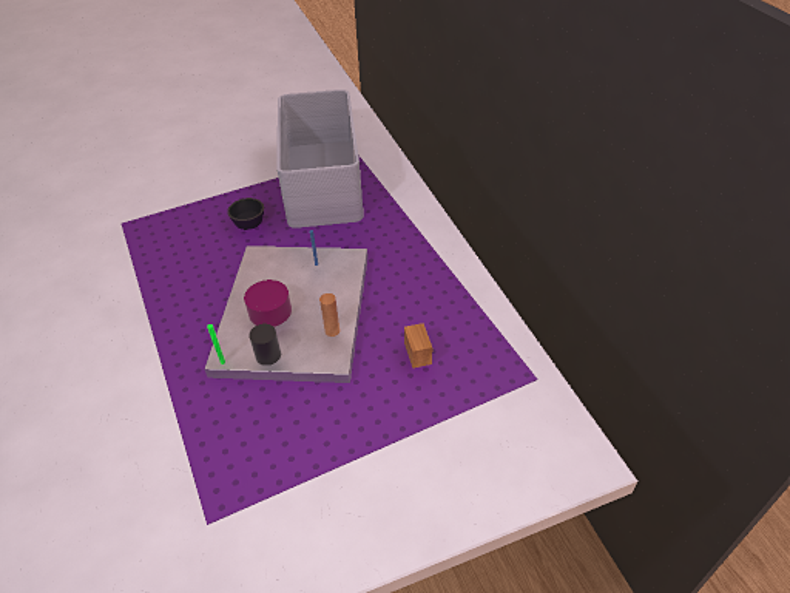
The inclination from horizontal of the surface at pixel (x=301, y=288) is 0°.
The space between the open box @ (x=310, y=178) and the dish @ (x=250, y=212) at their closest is 2.9 cm.
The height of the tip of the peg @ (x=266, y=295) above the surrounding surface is 2.8 cm.
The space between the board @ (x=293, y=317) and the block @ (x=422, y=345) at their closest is 5.7 cm.
